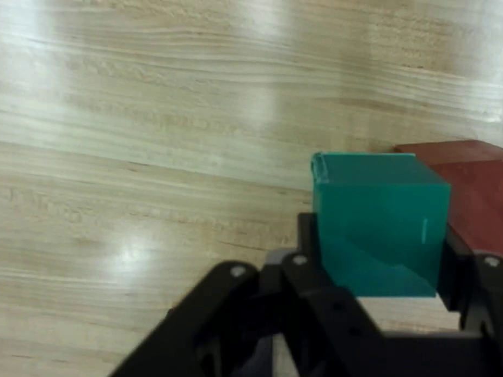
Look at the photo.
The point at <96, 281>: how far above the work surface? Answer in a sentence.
Its height is 0.0 cm.

